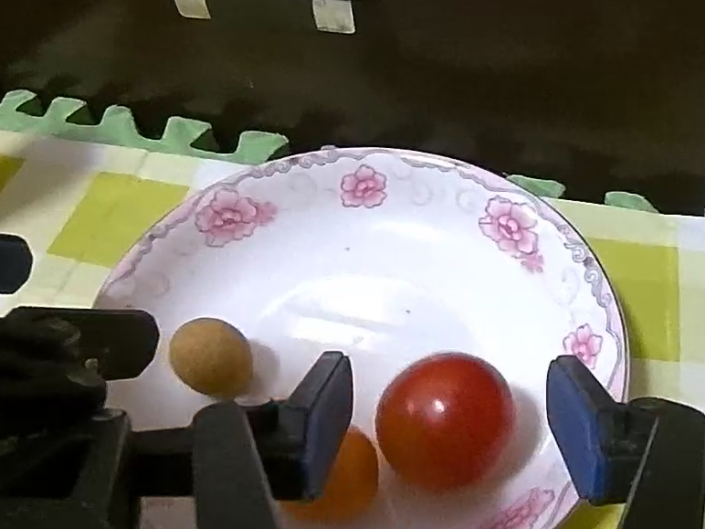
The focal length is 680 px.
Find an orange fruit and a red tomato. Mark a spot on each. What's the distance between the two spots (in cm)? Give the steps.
Orange fruit: pixel (352, 486), depth ≈ 17.7 cm
Red tomato: pixel (443, 420), depth ≈ 18.0 cm
Offset across the image ≈ 3.2 cm
Depth offset = 18.0 − 17.7 = 0.3 cm
Straight-line distance = √(offset across the image² + depth offset²) = √(3.2² + 0.3²) = 3.2 cm
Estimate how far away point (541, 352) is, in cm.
23.1
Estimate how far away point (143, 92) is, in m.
0.348
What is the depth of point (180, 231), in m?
0.251
